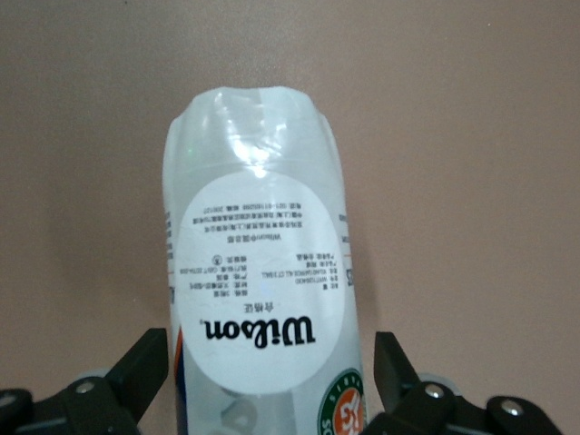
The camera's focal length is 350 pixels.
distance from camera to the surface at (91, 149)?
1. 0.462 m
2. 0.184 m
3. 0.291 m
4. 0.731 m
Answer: 2
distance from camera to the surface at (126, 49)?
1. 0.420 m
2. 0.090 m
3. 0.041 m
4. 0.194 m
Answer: 4
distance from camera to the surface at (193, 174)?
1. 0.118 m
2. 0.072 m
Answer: 1
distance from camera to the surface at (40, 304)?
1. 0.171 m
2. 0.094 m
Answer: 1
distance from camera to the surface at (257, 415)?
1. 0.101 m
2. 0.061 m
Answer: 1
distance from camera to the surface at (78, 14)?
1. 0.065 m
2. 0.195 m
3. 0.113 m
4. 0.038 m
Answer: 2
